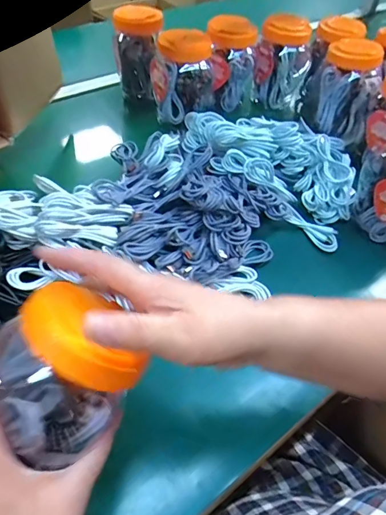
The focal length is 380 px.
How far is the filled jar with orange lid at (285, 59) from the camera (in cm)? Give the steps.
Opposite edges: (291, 14), (267, 113)
Real size ≈ 20.6 cm
Apparent size = √((291 − 267)² + (113 − 14)²) = 102 px
Depth = focal length × real size / apparent size = 380 × 20.6 / 102 = 76.7 cm
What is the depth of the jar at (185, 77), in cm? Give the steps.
Opposite edges: (178, 28), (181, 123)
Real size ≈ 17.8 cm
Apparent size = √((181 − 178)² + (123 − 28)²) = 95 px
Depth = focal length × real size / apparent size = 380 × 17.8 / 95 = 71.2 cm
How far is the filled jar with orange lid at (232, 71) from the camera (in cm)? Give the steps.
Opposite edges: (232, 14), (232, 115)
Real size ≈ 19.5 cm
Apparent size = 115 − 14 = 101 px
Depth = focal length × real size / apparent size = 380 × 19.5 / 101 = 73.4 cm
